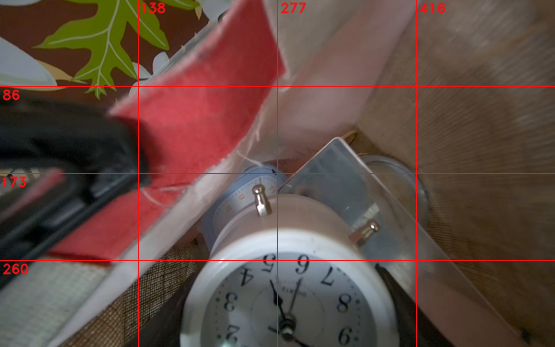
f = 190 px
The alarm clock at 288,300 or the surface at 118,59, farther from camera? The surface at 118,59
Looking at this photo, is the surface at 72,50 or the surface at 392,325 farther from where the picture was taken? The surface at 72,50
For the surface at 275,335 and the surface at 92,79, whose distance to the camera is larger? The surface at 92,79
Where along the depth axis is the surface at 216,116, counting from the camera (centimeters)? 5.7 centimetres
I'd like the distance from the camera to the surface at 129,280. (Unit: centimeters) 8.2 centimetres
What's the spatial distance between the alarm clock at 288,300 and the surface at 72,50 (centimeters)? 41.9 centimetres
